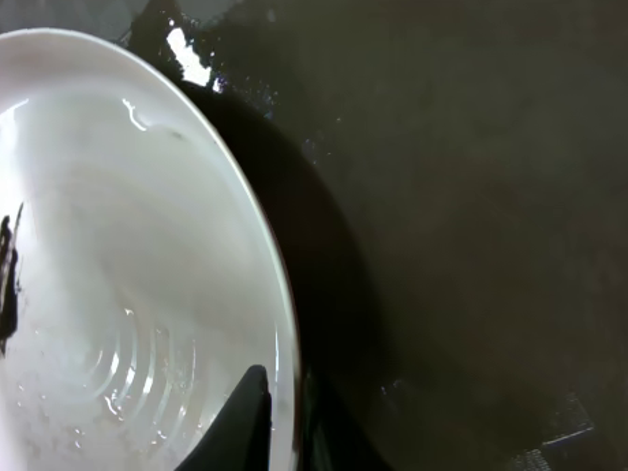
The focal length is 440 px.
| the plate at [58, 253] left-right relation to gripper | left |
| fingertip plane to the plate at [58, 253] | 0.052 metres |
